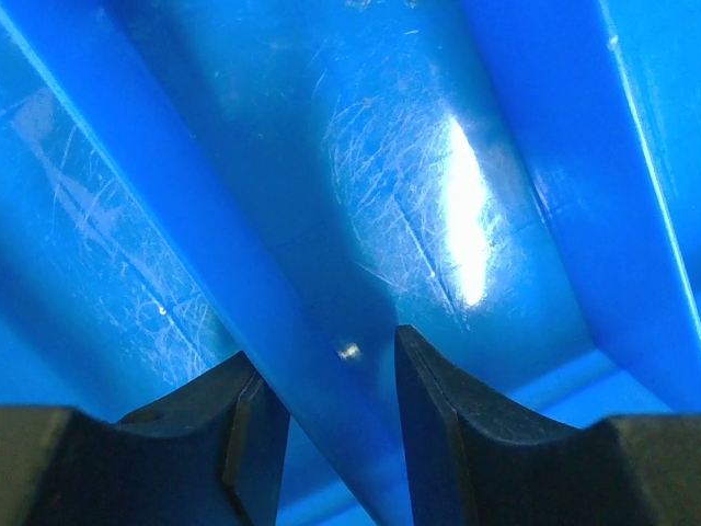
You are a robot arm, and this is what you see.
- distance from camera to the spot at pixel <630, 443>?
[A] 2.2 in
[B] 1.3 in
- B
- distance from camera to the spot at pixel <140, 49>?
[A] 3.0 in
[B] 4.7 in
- B
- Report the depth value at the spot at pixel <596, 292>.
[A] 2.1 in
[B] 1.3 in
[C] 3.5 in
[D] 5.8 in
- D
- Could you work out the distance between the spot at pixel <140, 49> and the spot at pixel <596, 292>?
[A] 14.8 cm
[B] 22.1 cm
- A
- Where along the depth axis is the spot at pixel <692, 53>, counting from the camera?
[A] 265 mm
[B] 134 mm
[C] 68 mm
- B
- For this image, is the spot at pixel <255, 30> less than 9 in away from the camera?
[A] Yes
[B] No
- A
